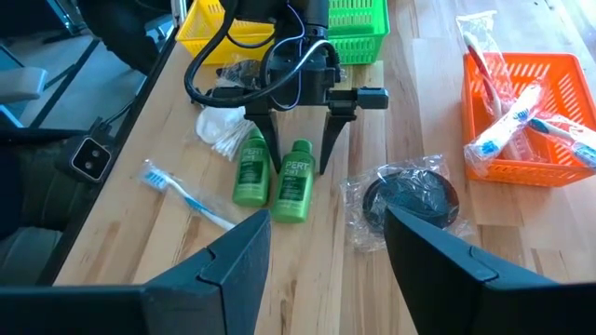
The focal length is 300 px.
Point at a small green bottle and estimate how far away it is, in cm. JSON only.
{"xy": [296, 175], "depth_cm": 33.0}
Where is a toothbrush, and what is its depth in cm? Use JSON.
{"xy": [158, 180], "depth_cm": 36.4}
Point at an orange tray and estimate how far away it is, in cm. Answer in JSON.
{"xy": [553, 173], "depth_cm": 27.5}
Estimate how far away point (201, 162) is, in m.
0.385
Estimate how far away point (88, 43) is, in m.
2.079
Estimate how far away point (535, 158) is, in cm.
31.0
